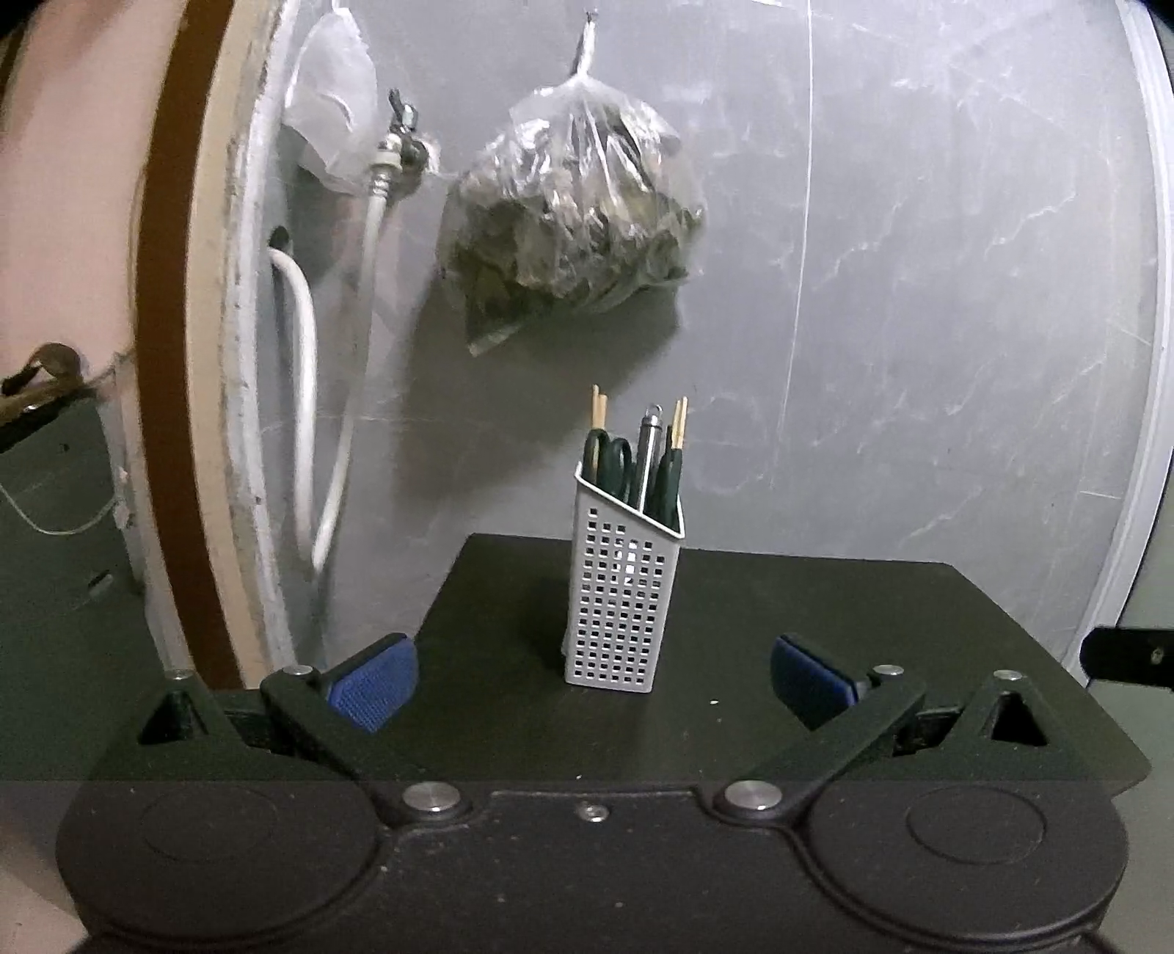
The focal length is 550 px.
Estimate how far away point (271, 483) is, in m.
0.592
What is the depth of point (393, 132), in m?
0.450
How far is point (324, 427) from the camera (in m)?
0.635
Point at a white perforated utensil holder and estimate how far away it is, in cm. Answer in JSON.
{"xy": [621, 555], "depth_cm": 37.4}
